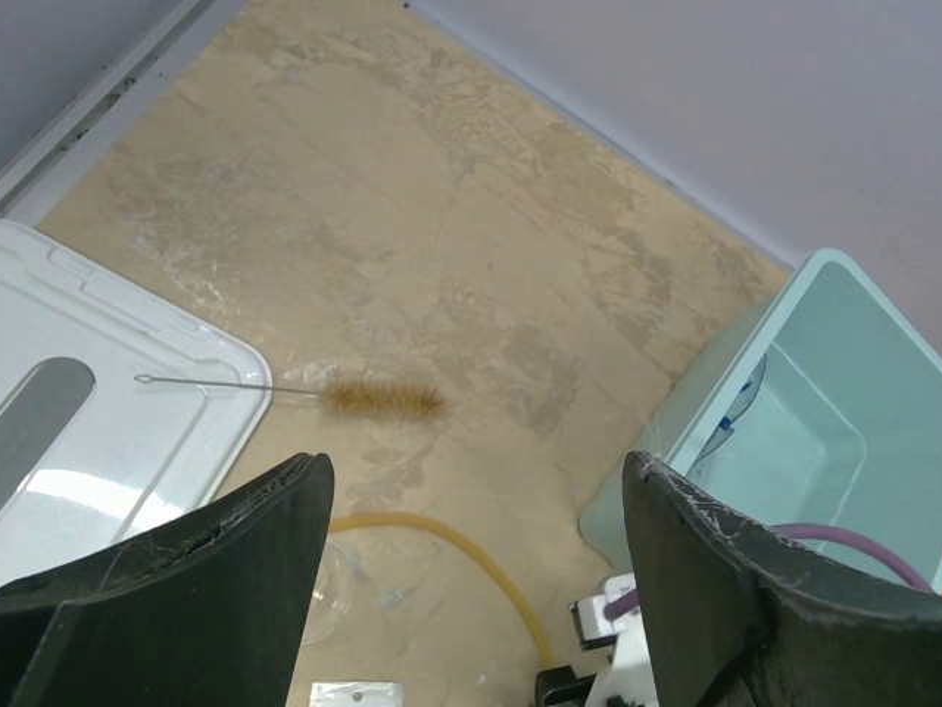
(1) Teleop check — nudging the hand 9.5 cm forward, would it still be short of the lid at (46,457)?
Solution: Yes.
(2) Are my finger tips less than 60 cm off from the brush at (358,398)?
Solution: Yes.
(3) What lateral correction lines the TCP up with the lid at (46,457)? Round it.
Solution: Left by 26 cm.
